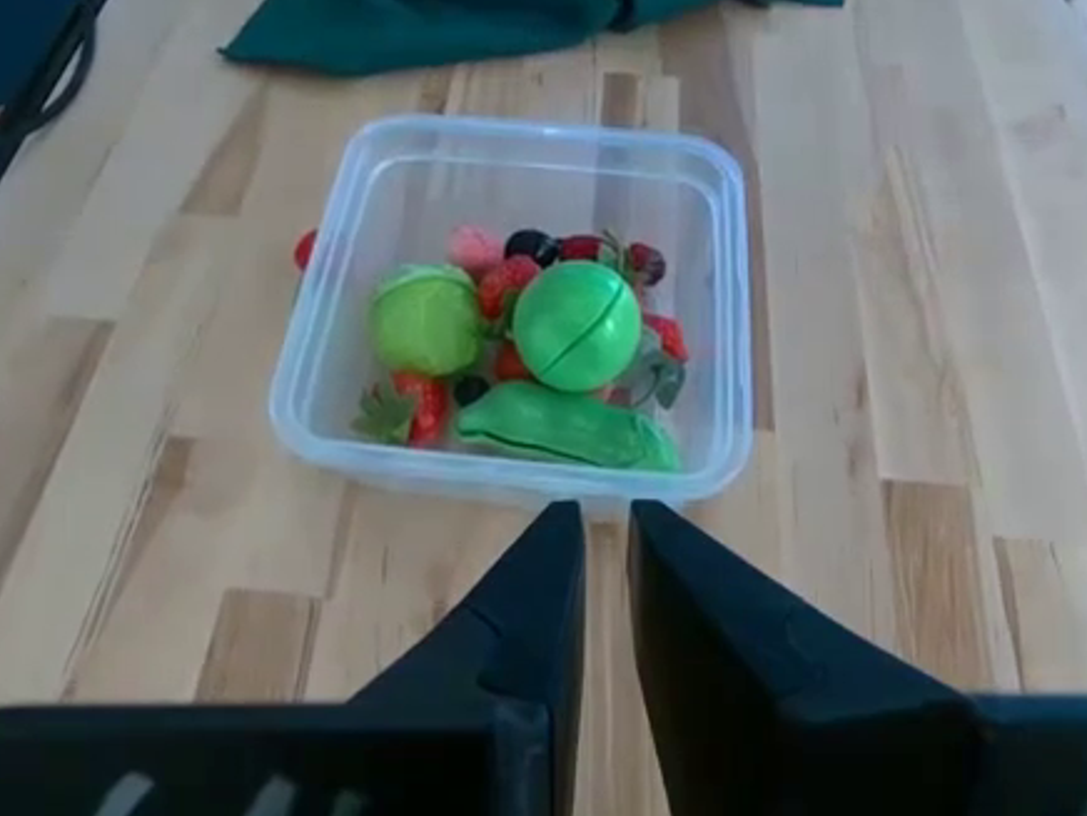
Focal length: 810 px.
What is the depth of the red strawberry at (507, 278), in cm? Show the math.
True size ≈ 3.0 cm
Opposite edges: (482, 310), (524, 258)
Size in the image = √((524 − 482)² + (310 − 258)²) = 67 px
Distance from the camera = focal length × true size ÷ size in the image = 810 × 3.0 ÷ 67 = 36.3 cm
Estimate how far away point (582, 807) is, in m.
0.28
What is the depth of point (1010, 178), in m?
0.43
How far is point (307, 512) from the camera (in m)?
0.33
